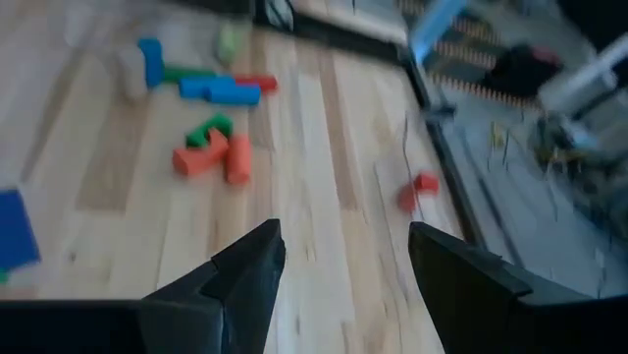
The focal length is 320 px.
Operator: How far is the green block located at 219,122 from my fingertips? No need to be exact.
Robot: around 14 in
